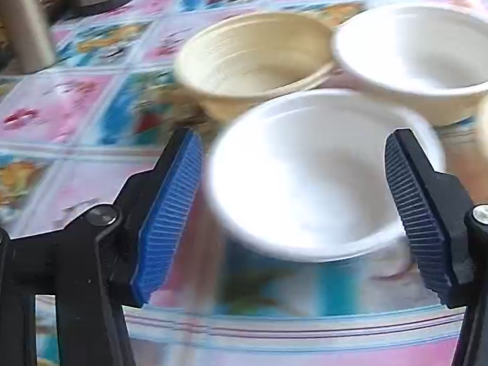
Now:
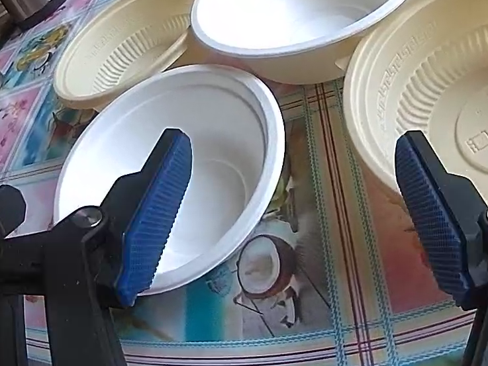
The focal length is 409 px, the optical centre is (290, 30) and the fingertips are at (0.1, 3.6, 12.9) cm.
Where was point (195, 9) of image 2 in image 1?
[335, 45]
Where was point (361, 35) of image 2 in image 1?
[482, 94]
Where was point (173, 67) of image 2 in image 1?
[321, 87]
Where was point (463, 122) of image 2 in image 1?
out of view
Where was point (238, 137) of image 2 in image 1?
[375, 156]
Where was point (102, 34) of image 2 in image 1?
[215, 43]
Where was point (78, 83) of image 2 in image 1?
[195, 80]
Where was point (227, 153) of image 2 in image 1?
[364, 166]
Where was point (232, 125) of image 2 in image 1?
[376, 144]
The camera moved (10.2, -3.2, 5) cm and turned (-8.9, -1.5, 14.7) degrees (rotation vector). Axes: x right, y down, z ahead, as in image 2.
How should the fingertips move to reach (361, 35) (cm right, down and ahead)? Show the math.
Match in image 1: (482, 94)
Lens distortion: too large to triangulate
Depth by eye ≈ 19.4 cm
Right of the camera = (x − centre x) × depth / focal length = (361 − 290) × 19.4 / 409 = 3.4 cm
Down from the camera = (y − centre y) × depth / focal length = (35 − 30) × 19.4 / 409 = 0.2 cm
Offset = (right, down, depth) − fingertips = (3.4, 0.2, 19.4) − (0.1, 3.6, 12.9) = (3.3, -3.4, 6.5) cm
Would closing now pinch that exact spot? no
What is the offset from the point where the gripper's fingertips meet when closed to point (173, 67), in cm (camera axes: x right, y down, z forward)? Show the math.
Match in image 1: (321, 87)
Lens distortion: small
Without the rotation = (321, 87) rotated by (8.9, 1.5, -14.7) degrees = (337, 13)
Parallax in x = 337 − 173 = 164 px
Pixels from centre = 337 − 290 = 47 px
Depth = (focal length × move right − pixels from centre × move ahead) / parallax = (409 × 10.2 − 47 × 5) / 164 = (4171.8 − 235) / 164 = 3936.8 / 164 = 24.0 cm
Right of the camera ≈ -7.1 cm
Down from the camera ≈ 2.2 cm
Offset = (right, down, depth) − fingertips = (-7.1, 2.2, 24.0) − (0.1, 3.6, 12.9) = (-7.2, -1.4, 11.1) cm
Would closing now pinch that exact spot? no
